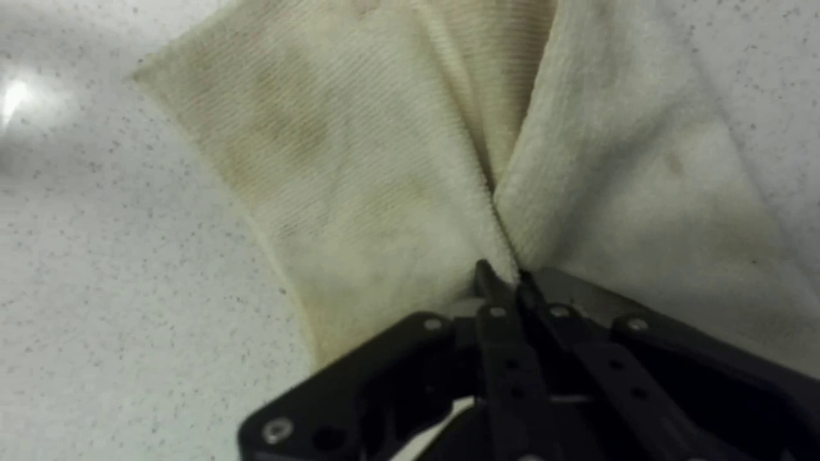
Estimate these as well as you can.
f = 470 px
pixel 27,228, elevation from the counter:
0.000 metres
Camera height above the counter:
0.178 metres
